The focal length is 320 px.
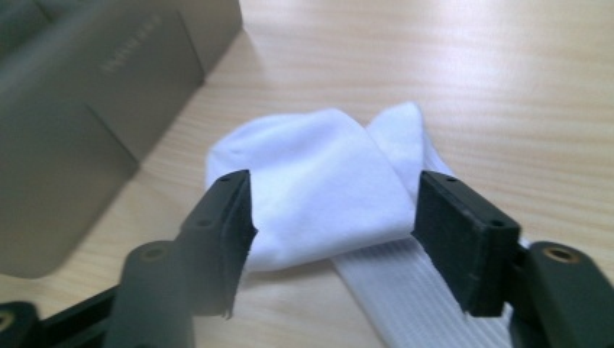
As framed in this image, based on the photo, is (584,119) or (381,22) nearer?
(584,119)

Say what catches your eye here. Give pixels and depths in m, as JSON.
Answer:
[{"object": "folded white sock", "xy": [326, 186], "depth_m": 0.131}]

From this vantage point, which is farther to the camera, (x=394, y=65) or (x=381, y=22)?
(x=381, y=22)

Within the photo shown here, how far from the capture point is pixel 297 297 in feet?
0.404

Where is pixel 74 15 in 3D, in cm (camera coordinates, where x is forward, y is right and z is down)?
(11.9, -8.8, -6.0)

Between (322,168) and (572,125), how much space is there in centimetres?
12.5

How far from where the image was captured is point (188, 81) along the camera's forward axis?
19.5 centimetres

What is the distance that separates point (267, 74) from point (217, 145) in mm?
63

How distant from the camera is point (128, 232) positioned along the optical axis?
0.147 m

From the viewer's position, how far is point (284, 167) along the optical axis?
13.7 cm

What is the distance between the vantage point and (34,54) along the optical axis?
4.32 inches

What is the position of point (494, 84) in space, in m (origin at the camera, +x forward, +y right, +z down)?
(0.171, 0.103, -0.049)

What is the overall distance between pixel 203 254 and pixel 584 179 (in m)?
0.159

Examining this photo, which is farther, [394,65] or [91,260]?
[394,65]

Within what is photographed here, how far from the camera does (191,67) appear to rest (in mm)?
197

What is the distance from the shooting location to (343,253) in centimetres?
12.6

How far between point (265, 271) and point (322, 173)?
47 mm

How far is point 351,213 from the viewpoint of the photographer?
0.404ft
